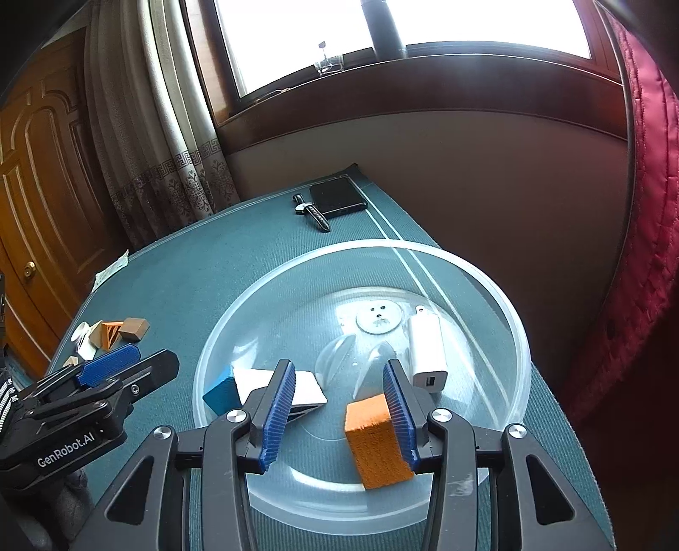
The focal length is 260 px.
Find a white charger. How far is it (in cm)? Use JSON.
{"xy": [427, 364], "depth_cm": 13.8}
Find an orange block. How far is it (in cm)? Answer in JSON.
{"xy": [368, 429], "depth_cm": 11.7}
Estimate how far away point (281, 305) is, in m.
0.236
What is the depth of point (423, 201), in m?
0.510
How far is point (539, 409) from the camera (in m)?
0.120
